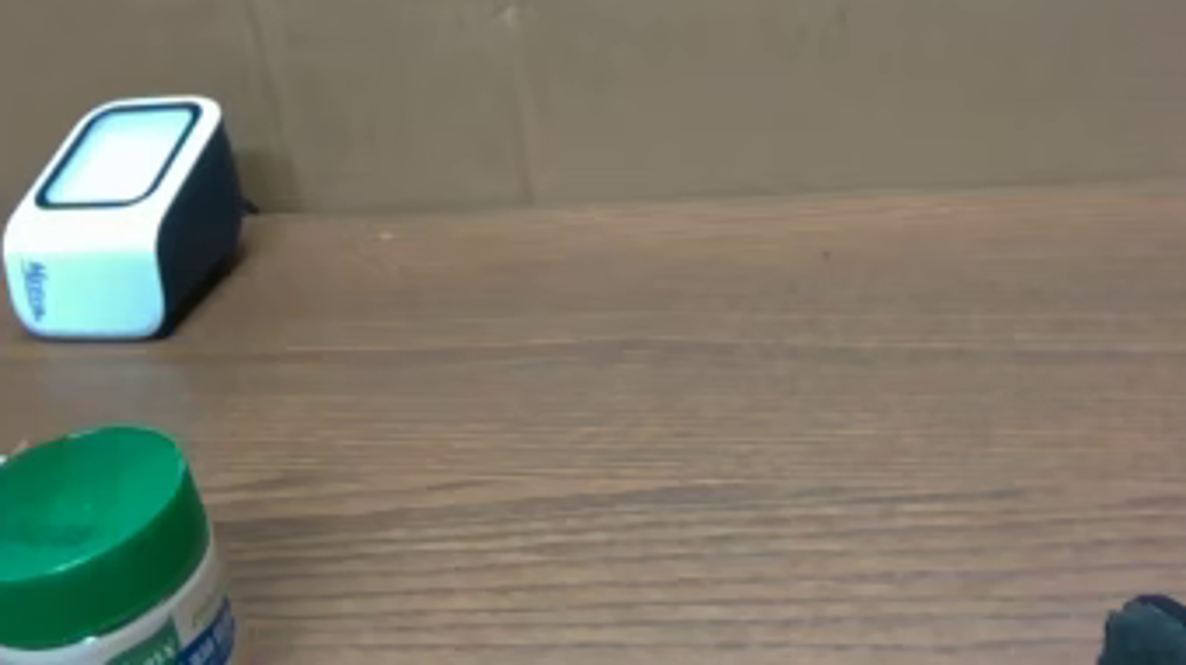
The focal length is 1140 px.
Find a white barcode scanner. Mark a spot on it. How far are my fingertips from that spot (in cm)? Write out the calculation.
Where the fingertips would meet: at (554, 650), depth ~ 9.5 cm
White barcode scanner: at (120, 211), depth ~ 56.5 cm
Forward = object depth - fingertip depth = 56.5 - 9.5 = 47.0 cm
Right of the fingertips ~ -21.7 cm
Down from the fingertips ~ -4.6 cm
Total distance = sqrt(forward**2 + right**2 + down**2) = sqrt(47.0**2 + (-21.7)**2 + (-4.6)**2) = 52.0 cm
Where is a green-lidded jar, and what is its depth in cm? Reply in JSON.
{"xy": [85, 607], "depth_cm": 28.5}
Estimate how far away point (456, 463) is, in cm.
44.2
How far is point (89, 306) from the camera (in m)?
0.569
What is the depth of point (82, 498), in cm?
30.6
